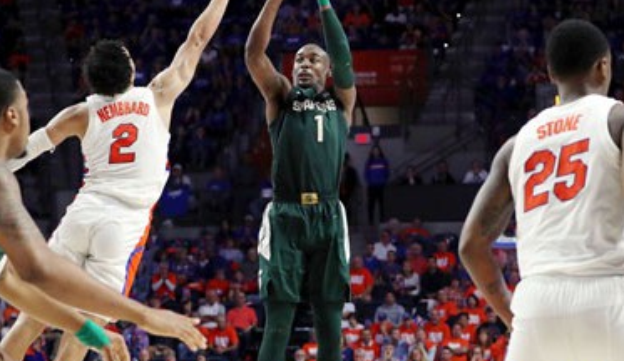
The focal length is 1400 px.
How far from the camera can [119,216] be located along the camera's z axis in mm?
9140

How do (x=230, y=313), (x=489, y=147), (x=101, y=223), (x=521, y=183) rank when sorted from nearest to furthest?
(x=521, y=183) < (x=101, y=223) < (x=230, y=313) < (x=489, y=147)

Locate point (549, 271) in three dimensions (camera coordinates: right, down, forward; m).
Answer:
(1.02, 0.39, 6.00)

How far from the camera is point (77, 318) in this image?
6060 millimetres

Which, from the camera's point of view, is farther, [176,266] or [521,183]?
[176,266]

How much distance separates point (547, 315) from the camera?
19.3 ft

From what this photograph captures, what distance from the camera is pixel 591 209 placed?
5989 millimetres

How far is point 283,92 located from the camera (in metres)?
9.71

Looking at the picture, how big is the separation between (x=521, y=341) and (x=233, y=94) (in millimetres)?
21685

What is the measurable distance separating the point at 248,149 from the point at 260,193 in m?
1.76

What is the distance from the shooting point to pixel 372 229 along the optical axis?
24.1m

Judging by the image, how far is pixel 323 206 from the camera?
31.4 feet

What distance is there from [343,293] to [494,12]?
68.8ft

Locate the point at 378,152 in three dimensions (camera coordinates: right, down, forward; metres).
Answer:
(1.16, -0.48, 24.32)

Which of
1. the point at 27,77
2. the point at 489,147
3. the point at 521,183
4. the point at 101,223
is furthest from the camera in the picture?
the point at 27,77

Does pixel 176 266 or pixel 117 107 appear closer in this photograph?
pixel 117 107

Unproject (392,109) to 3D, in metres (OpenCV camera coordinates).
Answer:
(1.57, -1.39, 27.38)

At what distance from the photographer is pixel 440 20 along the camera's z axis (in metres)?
29.1

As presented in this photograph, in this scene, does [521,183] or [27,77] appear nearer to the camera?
[521,183]

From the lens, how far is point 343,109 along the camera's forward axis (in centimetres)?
986

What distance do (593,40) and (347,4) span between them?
23629mm

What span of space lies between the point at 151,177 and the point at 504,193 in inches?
137

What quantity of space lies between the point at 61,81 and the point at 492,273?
79.2 feet
